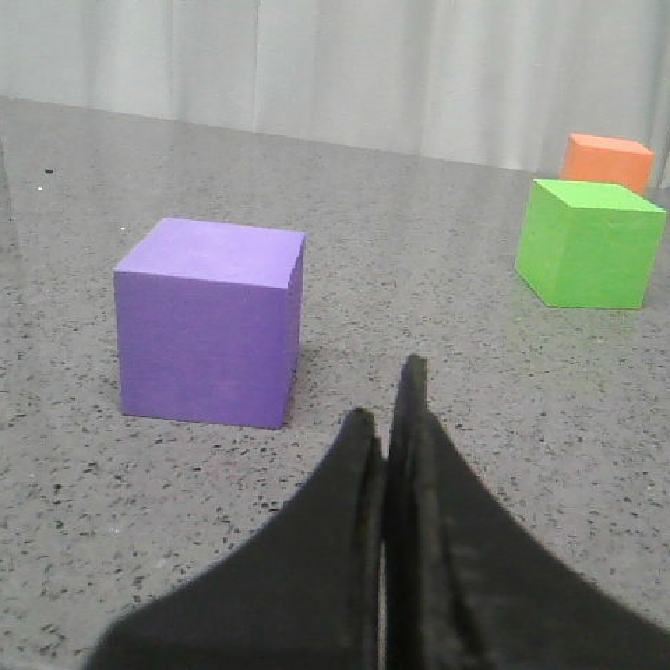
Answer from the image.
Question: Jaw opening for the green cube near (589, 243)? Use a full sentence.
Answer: The breadth of the green cube near (589, 243) is about 0.082 meters.

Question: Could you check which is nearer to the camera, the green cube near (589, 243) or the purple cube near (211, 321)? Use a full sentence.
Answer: Depth-wise, of the green cube near (589, 243) and the purple cube near (211, 321), the nearer is the purple cube.

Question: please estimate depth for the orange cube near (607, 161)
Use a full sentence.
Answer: The camera sees the orange cube near (607, 161) at a depth of 0.575 meters.

